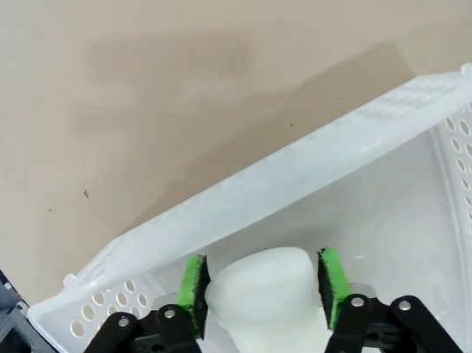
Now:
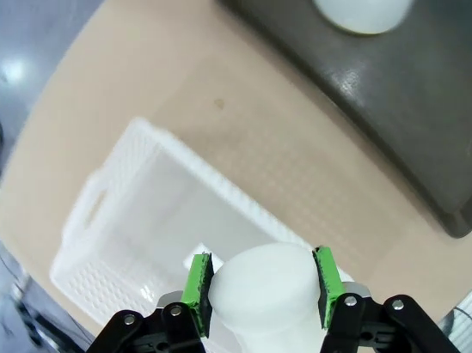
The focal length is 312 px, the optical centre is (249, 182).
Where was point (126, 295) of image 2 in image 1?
hidden
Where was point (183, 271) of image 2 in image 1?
[306, 322]
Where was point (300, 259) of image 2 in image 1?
moved
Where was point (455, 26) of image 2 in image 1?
out of view
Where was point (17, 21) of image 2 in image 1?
out of view
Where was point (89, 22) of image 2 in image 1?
out of view
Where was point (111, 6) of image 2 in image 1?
out of view
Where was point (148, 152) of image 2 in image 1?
[379, 98]
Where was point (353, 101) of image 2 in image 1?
out of view
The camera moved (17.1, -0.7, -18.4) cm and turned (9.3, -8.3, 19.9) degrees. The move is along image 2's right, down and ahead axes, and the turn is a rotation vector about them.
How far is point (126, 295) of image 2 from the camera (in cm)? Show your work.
In image 1: hidden, so can't triangulate
Depth by eye ≈ 34.2 cm
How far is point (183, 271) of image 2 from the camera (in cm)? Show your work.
In image 1: (306, 322)
Lens distortion: too large to triangulate
Depth by eye ≈ 34.4 cm
